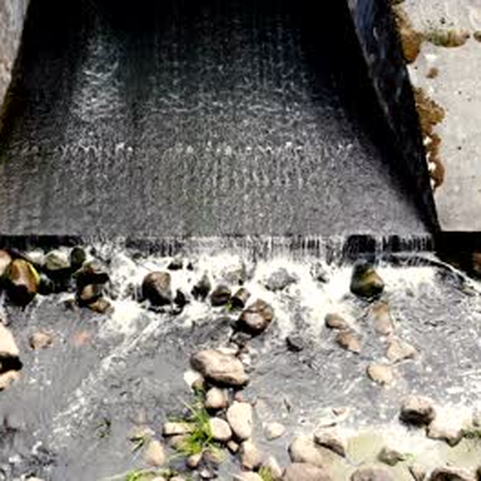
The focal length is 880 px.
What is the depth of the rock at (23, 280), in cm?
685.2
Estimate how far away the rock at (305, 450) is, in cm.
606.6
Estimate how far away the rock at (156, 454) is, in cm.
604.9
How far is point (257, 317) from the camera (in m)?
6.727
